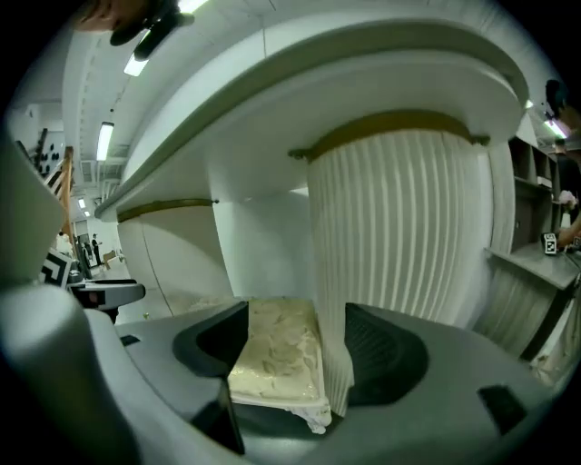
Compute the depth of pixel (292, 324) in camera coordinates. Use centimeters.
25.7
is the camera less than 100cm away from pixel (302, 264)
yes
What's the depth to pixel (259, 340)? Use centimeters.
21.9
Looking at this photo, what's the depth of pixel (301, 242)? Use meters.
0.627
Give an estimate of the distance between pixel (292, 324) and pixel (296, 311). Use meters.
0.041
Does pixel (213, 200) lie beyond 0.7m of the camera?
no
